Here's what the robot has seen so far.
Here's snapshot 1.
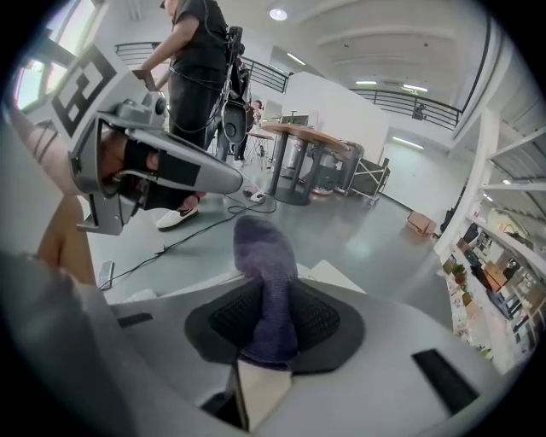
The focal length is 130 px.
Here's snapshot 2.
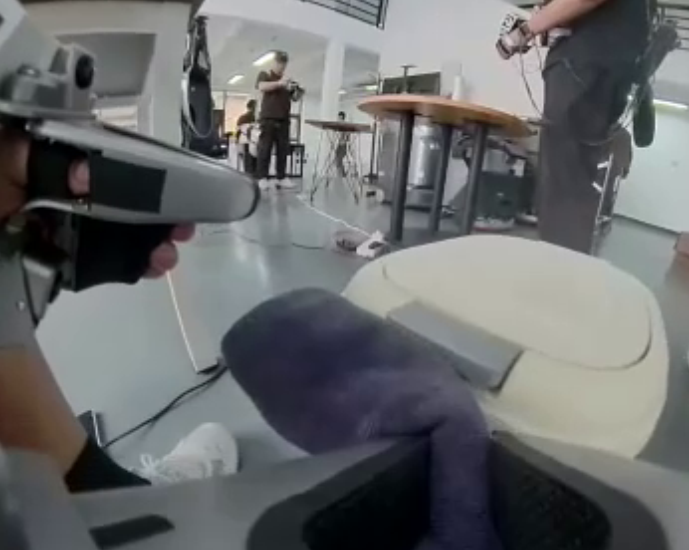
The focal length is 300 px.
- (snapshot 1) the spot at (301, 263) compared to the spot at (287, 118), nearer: spot at (301, 263)
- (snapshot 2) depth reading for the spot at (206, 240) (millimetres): 1718
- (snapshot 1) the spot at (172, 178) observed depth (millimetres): 82
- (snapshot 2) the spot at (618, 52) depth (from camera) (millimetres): 568
